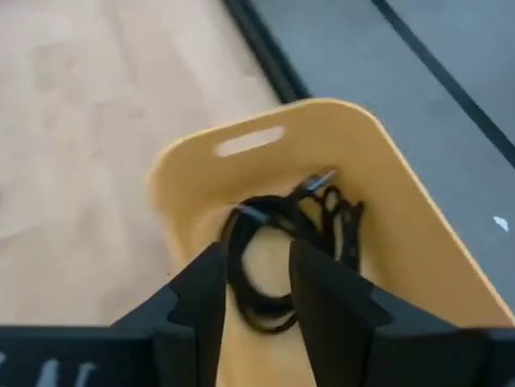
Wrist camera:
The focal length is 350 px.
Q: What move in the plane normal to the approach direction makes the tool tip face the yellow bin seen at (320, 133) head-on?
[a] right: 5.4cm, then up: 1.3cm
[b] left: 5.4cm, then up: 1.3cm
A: [a]
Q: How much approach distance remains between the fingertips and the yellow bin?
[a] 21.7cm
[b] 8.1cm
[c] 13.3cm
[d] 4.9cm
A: [c]
